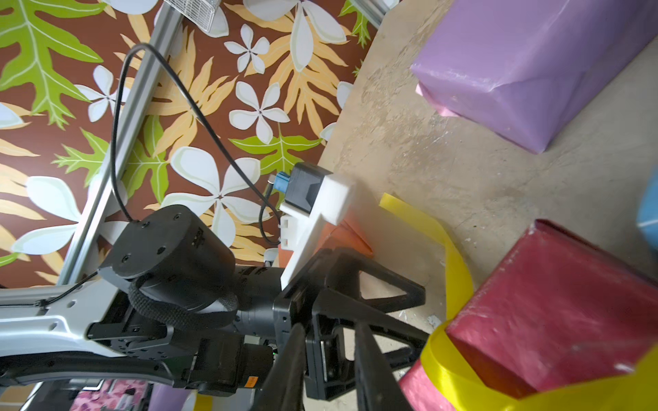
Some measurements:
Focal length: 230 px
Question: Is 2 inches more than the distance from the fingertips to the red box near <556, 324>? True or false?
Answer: false

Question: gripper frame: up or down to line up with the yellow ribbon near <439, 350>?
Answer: down

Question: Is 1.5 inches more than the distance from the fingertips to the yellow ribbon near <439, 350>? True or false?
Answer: false

